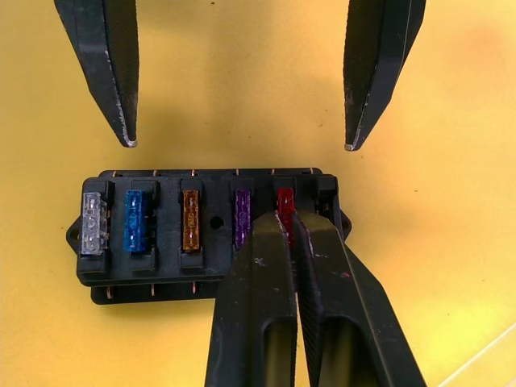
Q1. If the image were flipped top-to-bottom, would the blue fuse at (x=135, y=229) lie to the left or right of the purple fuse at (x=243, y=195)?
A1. Left

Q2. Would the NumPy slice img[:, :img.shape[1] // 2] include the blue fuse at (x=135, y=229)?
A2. Yes

